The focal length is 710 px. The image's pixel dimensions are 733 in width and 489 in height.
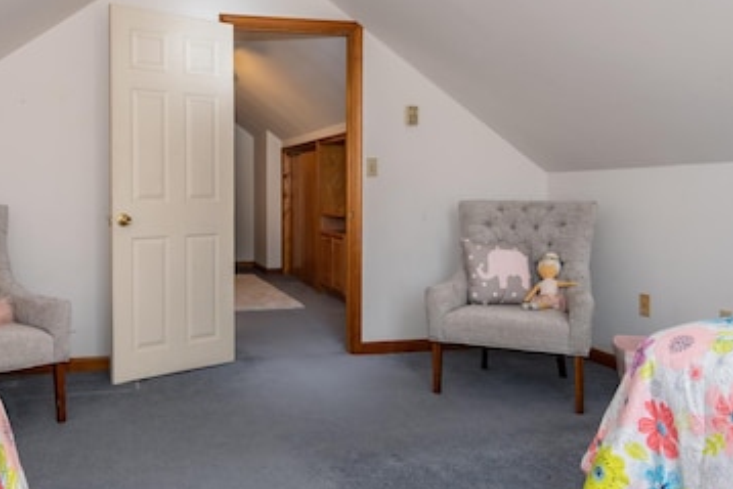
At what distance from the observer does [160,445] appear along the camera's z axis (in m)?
2.71

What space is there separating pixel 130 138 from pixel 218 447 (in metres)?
1.62

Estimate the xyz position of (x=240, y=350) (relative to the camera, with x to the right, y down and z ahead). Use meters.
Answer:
(-0.76, 0.64, 4.29)

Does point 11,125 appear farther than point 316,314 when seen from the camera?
No

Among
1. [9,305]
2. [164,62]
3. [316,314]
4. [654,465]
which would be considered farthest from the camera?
[316,314]

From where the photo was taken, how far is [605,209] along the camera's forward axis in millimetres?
4145

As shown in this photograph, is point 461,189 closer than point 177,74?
No

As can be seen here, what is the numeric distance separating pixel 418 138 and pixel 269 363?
1598mm

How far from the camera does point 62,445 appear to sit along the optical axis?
8.73 ft

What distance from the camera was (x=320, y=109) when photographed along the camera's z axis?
5797 mm

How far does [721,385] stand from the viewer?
174 centimetres

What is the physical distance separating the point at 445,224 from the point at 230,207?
1335 millimetres

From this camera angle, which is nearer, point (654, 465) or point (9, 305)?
point (654, 465)

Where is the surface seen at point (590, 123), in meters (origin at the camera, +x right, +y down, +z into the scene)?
(1.10, -0.61, 3.70)

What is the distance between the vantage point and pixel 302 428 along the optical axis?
2968mm

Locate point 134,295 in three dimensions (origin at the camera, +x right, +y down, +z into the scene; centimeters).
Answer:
(-117, 26, 349)

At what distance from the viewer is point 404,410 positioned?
10.7 feet

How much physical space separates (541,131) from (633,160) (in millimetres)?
511

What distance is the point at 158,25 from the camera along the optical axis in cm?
354

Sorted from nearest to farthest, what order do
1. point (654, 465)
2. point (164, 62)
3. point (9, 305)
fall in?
point (654, 465) → point (9, 305) → point (164, 62)

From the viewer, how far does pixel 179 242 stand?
369cm

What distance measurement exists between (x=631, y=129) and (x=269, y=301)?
342 centimetres

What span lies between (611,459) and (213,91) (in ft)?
8.92
